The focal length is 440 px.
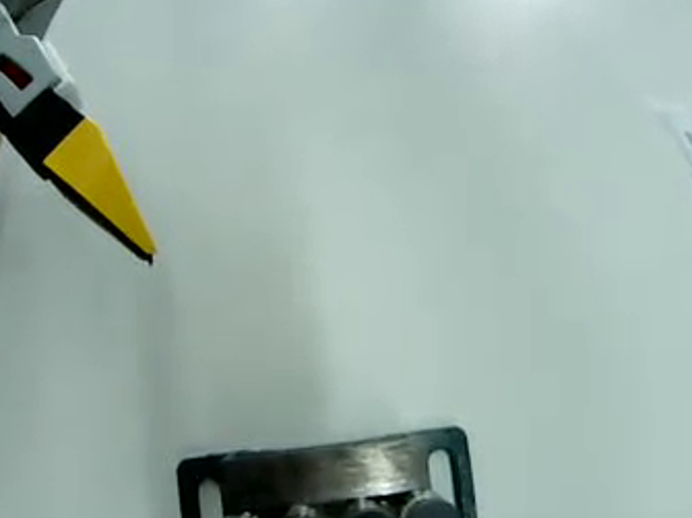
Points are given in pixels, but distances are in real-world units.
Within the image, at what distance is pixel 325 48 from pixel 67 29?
270 millimetres

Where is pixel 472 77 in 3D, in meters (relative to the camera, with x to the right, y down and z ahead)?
(0.097, -0.139, 0.304)

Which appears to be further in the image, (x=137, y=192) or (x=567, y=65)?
(x=567, y=65)

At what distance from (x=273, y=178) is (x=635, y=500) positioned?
0.282 meters

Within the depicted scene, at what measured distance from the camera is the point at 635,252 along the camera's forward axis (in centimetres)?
24.9

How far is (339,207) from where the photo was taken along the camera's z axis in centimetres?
24.6

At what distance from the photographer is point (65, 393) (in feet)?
0.627

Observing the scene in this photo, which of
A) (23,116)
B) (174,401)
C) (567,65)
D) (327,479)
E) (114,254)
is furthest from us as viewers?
(567,65)

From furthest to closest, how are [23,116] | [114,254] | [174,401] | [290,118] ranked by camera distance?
[290,118]
[114,254]
[174,401]
[23,116]

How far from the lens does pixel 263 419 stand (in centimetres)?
19.3

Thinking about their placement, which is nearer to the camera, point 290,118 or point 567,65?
point 290,118

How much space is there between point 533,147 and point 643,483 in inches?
8.72

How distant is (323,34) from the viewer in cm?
31.8

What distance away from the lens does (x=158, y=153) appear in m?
0.260

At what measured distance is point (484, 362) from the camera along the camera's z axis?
8.33 inches

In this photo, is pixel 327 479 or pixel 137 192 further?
pixel 137 192

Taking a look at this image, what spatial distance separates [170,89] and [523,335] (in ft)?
0.924

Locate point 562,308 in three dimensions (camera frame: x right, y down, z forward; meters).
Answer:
(0.124, 0.023, 0.227)

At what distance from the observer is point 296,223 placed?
240 mm

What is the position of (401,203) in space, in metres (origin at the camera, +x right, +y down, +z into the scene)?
(0.032, -0.032, 0.249)

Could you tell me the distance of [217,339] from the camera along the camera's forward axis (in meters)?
0.209

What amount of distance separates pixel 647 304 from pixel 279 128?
0.258 metres

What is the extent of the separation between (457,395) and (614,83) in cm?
32.9
